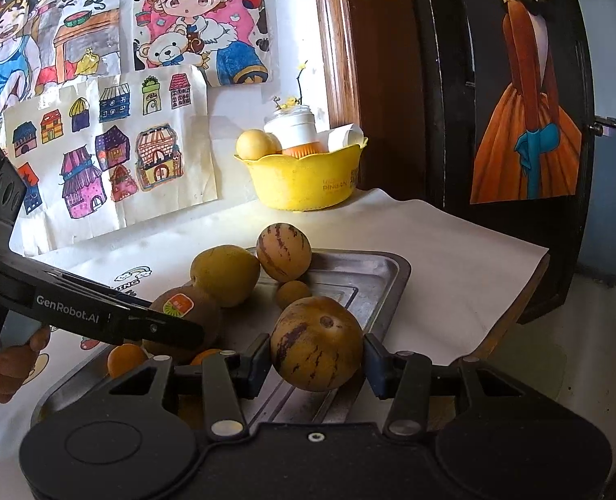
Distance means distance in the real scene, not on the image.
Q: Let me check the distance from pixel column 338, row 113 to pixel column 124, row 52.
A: 41.1cm
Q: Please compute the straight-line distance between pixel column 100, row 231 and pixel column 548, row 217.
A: 125.1cm
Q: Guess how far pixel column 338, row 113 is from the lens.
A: 53.1cm
